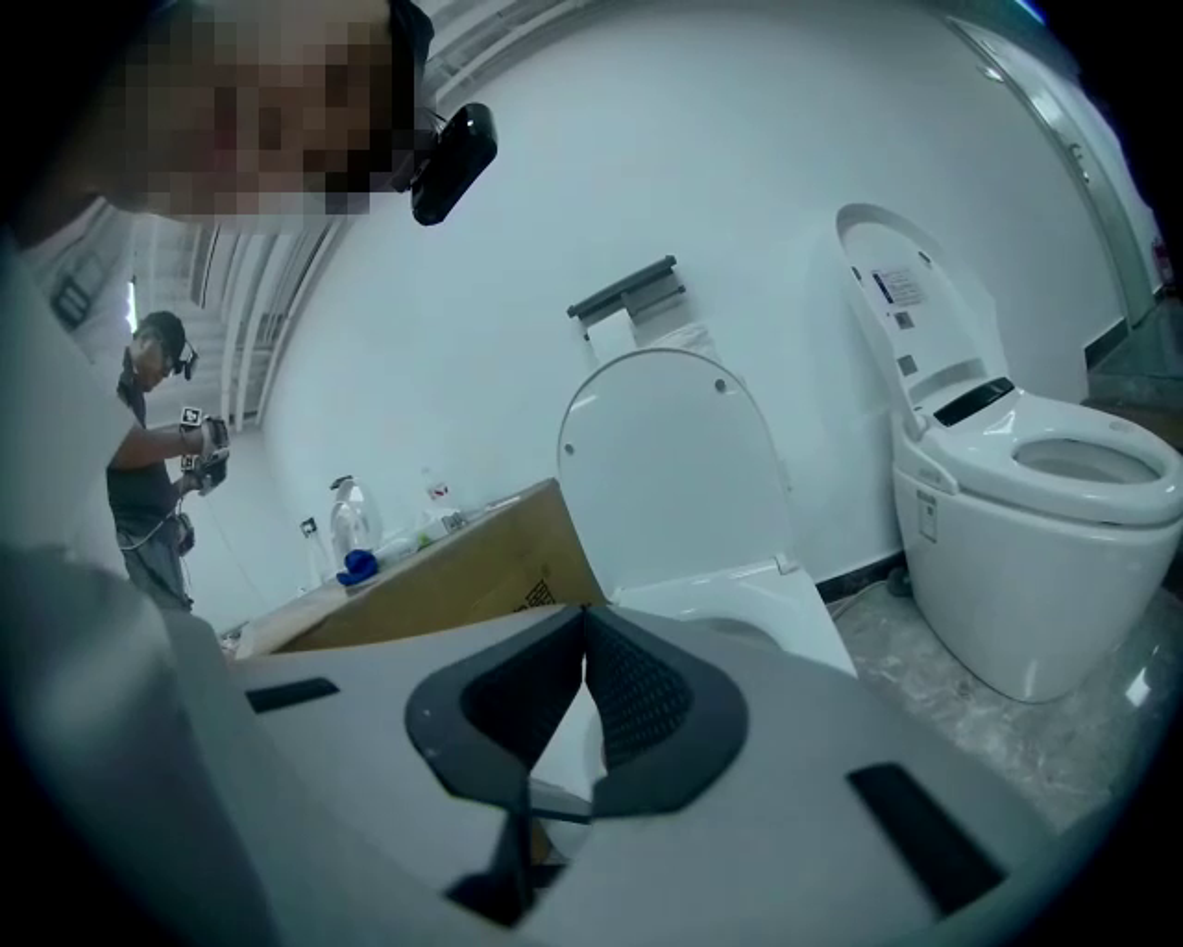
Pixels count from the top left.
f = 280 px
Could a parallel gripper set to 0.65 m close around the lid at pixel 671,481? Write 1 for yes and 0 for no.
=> 1
